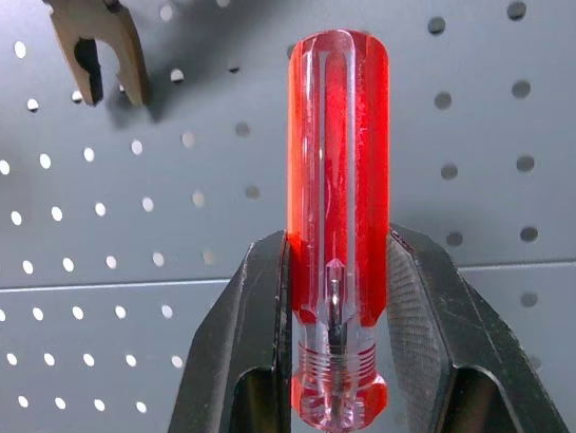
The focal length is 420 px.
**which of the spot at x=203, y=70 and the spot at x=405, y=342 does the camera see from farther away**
That would be the spot at x=203, y=70.

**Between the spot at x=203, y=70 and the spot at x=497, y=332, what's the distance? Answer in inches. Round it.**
They're about 6 inches apart.

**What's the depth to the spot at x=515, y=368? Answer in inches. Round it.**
The depth is 2 inches.

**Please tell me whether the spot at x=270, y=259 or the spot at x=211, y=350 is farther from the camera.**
The spot at x=270, y=259 is further.

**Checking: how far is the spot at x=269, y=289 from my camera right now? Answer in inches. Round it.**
3 inches or so.

